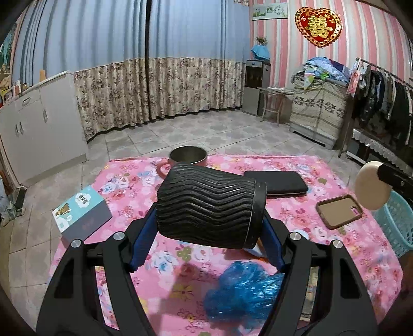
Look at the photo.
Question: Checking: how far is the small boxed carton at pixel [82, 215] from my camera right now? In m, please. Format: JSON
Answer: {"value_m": 0.19}

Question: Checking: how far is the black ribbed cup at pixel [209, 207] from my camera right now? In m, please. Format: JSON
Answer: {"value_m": 0.10}

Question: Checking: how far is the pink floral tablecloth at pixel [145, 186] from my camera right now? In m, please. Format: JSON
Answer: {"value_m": 0.33}

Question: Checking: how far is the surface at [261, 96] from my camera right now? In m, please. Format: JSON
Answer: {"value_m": 2.50}

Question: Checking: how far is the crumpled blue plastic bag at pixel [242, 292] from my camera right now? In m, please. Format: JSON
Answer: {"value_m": 0.12}

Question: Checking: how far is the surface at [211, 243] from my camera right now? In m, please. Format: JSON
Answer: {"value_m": 0.10}

